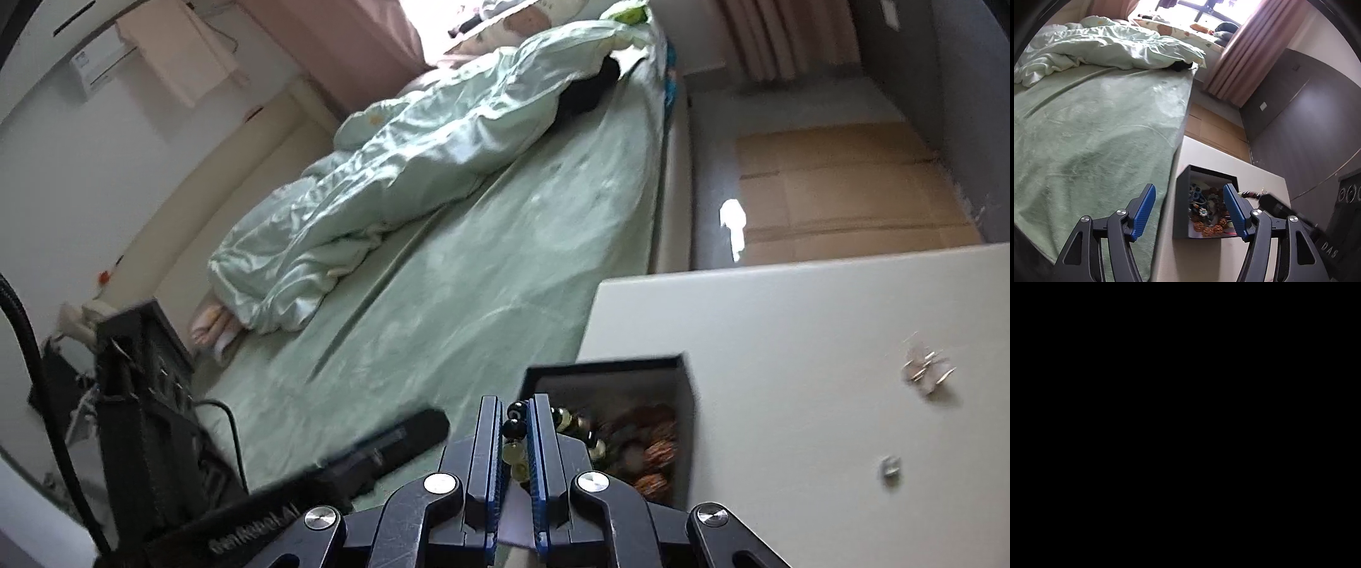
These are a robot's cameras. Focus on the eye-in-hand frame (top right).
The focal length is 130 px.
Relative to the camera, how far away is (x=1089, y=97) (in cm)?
26.3

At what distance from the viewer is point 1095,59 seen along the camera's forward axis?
34.2 centimetres

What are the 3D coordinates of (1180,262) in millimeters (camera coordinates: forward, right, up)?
(157, -13, -178)

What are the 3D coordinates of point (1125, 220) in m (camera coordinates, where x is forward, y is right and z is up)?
(0.070, -0.040, -0.044)

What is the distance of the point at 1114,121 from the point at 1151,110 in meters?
0.110

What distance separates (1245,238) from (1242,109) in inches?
70.84

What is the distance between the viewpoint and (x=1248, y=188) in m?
0.317

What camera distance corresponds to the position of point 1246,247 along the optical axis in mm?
212

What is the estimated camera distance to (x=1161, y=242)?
0.566 feet

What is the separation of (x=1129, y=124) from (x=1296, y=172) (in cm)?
93.1

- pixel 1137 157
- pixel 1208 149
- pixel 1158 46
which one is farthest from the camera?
pixel 1158 46

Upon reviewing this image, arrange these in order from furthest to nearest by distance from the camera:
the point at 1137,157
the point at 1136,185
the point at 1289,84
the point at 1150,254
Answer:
the point at 1289,84
the point at 1137,157
the point at 1136,185
the point at 1150,254

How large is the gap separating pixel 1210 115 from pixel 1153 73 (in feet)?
3.013

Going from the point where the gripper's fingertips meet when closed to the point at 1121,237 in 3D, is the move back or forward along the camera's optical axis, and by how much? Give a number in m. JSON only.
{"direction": "back", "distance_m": 0.079}

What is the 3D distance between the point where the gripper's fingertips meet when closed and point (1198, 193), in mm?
97

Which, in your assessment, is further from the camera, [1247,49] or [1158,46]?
[1247,49]

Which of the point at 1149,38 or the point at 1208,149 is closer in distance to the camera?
the point at 1208,149

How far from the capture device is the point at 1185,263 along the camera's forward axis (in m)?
0.158

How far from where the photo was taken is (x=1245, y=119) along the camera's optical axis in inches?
58.65

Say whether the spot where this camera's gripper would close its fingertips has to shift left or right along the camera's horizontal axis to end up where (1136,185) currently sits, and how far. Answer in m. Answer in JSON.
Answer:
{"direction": "left", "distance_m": 0.088}

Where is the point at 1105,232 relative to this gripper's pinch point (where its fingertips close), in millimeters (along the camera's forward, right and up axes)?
(-72, -50, -15)

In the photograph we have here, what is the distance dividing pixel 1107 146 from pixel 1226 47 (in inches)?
59.71

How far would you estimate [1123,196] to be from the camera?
0.187m

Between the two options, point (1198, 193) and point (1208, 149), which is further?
point (1208, 149)

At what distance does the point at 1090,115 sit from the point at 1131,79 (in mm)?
225

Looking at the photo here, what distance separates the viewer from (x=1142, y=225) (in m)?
0.077

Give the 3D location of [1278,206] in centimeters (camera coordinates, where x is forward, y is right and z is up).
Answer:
(10.3, 8.9, -5.6)
